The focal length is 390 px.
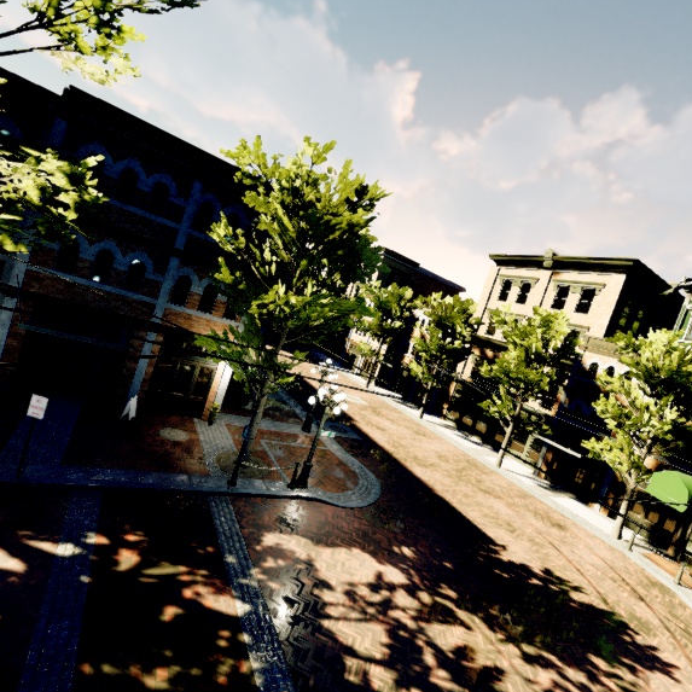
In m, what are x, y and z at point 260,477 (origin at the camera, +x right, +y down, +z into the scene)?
(-2.78, 4.29, 12.75)

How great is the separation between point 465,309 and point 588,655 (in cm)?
2345

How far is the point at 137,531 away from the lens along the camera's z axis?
345 inches

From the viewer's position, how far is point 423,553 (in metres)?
11.7

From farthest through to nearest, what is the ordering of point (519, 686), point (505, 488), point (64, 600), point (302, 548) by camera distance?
point (505, 488), point (302, 548), point (519, 686), point (64, 600)

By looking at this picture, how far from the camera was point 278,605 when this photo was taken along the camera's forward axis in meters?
7.95

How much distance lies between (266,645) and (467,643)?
4639 mm

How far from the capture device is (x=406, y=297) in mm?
35678

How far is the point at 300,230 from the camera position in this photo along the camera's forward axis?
1073cm

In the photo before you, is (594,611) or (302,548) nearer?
(302,548)

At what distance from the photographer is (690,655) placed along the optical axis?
11.0 metres

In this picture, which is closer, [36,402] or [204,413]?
[36,402]

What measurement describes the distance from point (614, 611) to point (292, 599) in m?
10.7

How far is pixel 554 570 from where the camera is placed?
1338cm

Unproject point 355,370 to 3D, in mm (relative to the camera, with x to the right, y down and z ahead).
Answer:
(1161, 2692, 43509)

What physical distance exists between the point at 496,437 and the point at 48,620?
28.1m

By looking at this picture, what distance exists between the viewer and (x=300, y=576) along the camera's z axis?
29.5 ft

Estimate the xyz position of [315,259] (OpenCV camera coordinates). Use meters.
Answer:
(-0.85, -2.51, 11.12)

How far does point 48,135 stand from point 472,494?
69.5 ft

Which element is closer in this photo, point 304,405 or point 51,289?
point 51,289

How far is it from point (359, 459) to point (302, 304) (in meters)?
9.46

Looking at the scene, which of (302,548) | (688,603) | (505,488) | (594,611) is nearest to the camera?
(302,548)

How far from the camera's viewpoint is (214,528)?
31.9 feet
